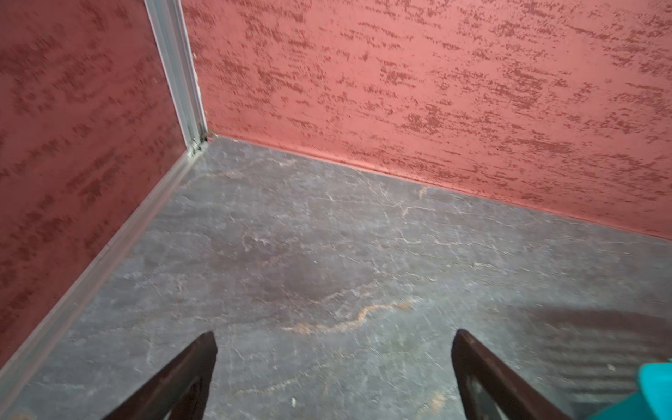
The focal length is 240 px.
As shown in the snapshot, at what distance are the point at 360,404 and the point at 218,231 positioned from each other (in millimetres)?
269

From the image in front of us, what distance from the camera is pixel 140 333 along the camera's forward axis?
0.814 ft

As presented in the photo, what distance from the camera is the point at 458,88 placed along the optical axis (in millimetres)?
391

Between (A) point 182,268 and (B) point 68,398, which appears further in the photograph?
(A) point 182,268

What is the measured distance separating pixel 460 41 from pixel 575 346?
437 millimetres

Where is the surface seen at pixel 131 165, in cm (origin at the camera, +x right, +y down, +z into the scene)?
(-31.4, -6.3, 36.0)

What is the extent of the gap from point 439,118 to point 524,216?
272mm

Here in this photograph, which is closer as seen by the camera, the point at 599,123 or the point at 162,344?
the point at 162,344

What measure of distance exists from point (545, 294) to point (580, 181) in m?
0.266

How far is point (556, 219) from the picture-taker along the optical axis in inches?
20.26

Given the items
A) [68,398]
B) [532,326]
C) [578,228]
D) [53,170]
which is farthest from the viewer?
[578,228]

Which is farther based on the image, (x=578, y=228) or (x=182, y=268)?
(x=578, y=228)

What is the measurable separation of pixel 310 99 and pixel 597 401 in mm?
567

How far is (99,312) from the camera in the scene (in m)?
0.252

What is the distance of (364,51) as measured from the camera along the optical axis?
1.209 ft

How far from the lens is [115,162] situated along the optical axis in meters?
0.329

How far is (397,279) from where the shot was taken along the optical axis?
349 millimetres

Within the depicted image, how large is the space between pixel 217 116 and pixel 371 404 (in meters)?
0.510

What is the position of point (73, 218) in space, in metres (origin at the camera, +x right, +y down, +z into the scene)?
(-0.323, 0.010, 0.288)

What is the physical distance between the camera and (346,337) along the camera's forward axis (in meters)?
0.286

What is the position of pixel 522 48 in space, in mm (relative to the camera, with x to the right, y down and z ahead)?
(269, -217, 343)

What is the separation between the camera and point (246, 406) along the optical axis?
0.229 meters

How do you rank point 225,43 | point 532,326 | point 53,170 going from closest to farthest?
1. point 53,170
2. point 532,326
3. point 225,43
